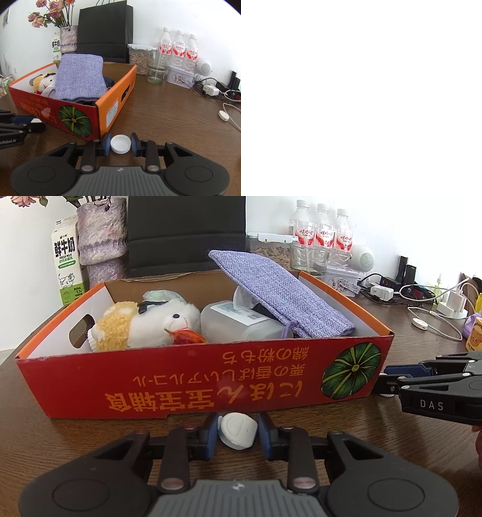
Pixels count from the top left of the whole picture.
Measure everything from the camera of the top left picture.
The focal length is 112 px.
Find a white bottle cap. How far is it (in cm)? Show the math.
Location: (120, 144)
Endpoints: (120, 134), (120, 154)
Size in pixels = 154 - 134 = 20 px
True size ≈ 2.8 cm
Distance from the camera = focal length × true size / size in pixels = 112 × 2.8 / 20 = 15.7 cm
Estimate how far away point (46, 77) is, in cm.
25.6
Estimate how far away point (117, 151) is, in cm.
14.3
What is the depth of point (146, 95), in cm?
30.3
